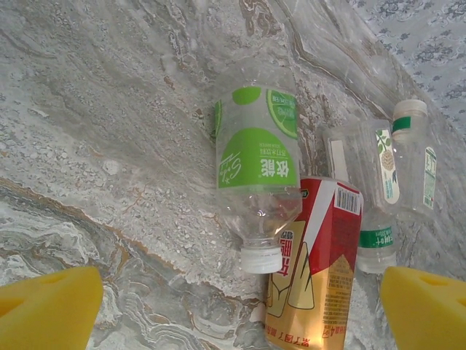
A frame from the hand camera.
1. Is `depth(the white cap at (258, 260)) - depth(the white-labelled bottle at (415, 152))` negative or positive?
negative
2. A tray lid slides in from the camera's right side. Which is hidden first: the white cap at (258, 260) or the white-labelled bottle at (415, 152)?
the white-labelled bottle
3. If the white-labelled bottle at (415, 152) is towed to the left on screen, is it being pulled toward the white cap at (258, 260)?
yes
4. If you ran a tape measure from the lens to each object, which of the white cap at (258, 260) or the white-labelled bottle at (415, 152) would give the smaller reading?
the white cap
